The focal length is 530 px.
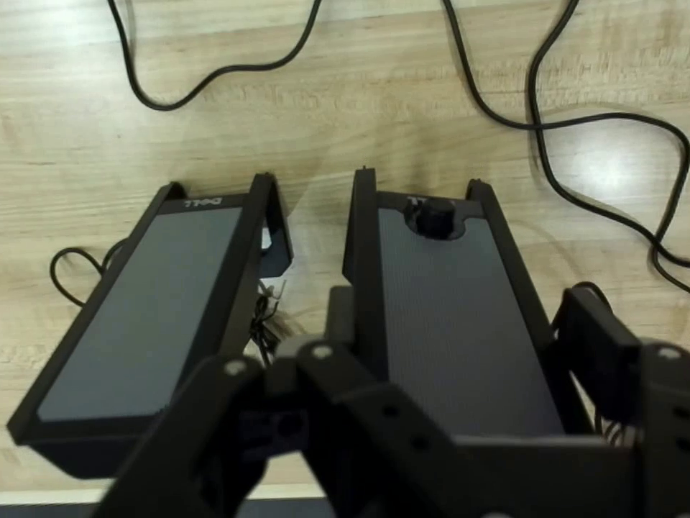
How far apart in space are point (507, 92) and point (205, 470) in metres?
0.247

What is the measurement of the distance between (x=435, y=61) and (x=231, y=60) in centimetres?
10.5

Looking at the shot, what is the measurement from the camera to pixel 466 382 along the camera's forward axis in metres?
0.139

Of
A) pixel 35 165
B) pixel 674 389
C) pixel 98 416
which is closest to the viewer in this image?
pixel 674 389

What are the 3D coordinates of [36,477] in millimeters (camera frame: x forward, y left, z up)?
(456, 260, -184)

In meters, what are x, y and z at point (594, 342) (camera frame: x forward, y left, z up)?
(0.141, -0.068, -0.023)

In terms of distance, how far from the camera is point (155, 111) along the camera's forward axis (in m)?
0.293

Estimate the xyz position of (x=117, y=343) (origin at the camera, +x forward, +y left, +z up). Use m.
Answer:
(0.201, 0.085, -0.032)

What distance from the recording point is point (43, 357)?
1.270ft

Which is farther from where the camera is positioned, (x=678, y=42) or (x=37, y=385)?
(x=678, y=42)

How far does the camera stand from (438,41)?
0.864ft

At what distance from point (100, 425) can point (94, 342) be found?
42 mm

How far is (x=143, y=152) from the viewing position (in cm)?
30.5

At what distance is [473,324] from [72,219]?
271 mm

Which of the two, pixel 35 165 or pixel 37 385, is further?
pixel 35 165

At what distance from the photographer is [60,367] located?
0.195 metres

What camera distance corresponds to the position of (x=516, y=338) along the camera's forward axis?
0.155 meters

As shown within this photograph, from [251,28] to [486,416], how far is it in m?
0.222

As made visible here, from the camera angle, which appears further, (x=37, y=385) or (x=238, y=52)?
(x=238, y=52)

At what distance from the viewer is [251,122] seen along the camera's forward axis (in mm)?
291

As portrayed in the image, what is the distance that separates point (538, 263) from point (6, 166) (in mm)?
321

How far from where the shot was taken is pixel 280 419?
0.374 feet

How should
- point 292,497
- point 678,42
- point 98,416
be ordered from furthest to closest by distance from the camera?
point 292,497
point 678,42
point 98,416
